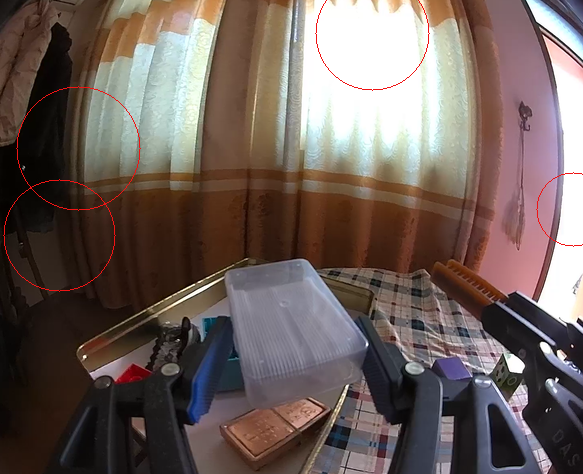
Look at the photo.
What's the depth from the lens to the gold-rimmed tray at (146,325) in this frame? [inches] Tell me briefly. 8.0 inches from the camera.
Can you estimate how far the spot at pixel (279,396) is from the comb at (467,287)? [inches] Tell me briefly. Close to 5.0 inches.
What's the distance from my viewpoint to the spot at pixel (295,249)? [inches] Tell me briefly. About 30.6 inches.
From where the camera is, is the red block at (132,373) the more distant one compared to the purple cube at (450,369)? no
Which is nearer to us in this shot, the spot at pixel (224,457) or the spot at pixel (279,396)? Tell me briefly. The spot at pixel (279,396) is nearer.
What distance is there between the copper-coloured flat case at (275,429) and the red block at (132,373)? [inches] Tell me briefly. roughly 4.9 inches
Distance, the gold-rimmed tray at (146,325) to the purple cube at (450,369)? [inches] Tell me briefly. Straight line: 12.7 inches.
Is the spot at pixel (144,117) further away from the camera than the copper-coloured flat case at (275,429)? yes
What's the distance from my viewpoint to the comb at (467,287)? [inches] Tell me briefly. 4.9 inches, roughly.
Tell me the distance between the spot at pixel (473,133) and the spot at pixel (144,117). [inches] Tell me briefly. Roughly 45.4 inches in a straight line.
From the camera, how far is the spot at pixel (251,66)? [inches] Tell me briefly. The camera is 25.2 inches from the spot at pixel (251,66).
